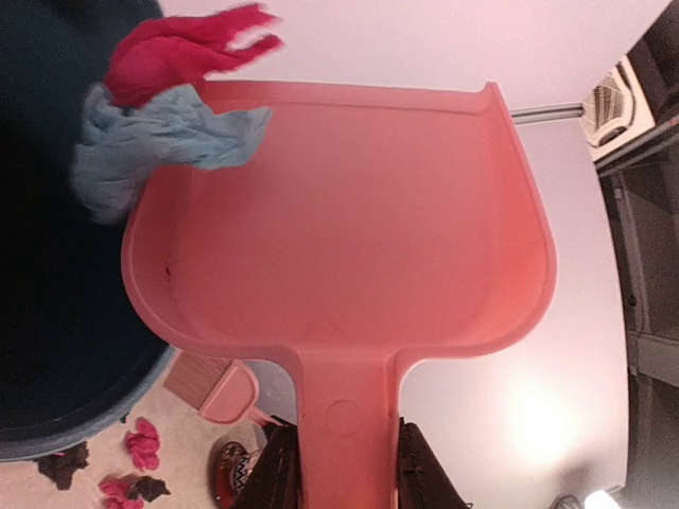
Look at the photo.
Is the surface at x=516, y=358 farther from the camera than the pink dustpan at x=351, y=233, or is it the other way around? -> It would be the surface at x=516, y=358.
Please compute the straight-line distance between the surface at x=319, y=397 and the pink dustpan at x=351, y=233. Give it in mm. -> The distance is about 66 mm.
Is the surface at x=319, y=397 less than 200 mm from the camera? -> Yes.
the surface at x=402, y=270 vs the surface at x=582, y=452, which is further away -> The farther one is the surface at x=582, y=452.
